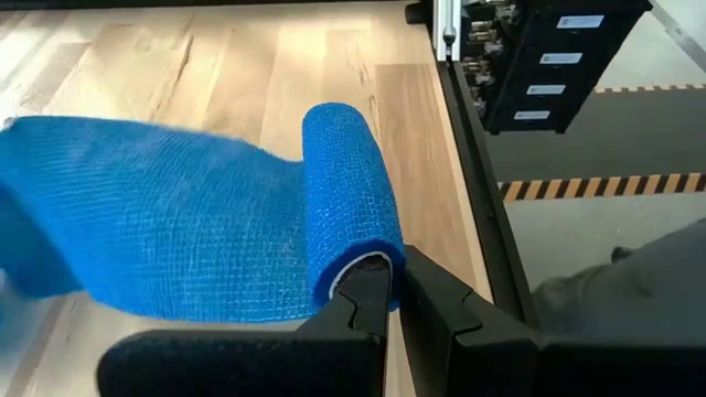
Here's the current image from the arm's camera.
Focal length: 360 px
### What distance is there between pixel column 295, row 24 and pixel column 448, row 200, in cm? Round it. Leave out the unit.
24

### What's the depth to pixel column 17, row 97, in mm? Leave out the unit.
290

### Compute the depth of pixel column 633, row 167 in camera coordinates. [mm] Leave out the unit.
1234

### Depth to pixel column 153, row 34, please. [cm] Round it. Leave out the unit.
34

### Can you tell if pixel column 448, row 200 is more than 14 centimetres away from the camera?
Yep

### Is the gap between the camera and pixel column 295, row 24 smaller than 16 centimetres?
Nope

